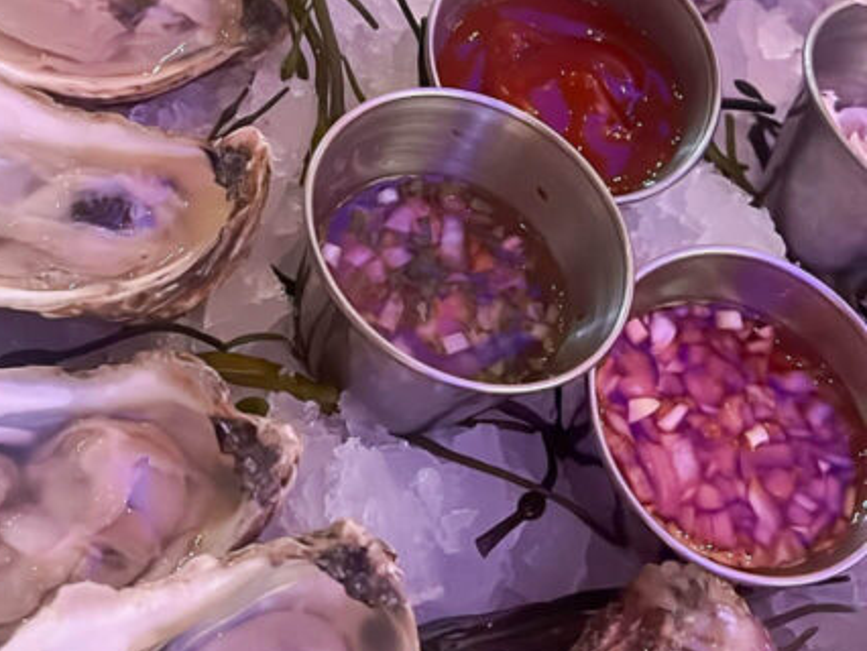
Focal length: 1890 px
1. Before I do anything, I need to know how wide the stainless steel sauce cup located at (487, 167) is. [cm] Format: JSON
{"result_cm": 6.2}
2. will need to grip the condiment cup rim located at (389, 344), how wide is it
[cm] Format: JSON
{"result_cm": 6.2}
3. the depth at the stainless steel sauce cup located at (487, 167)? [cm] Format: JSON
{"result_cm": 35.1}
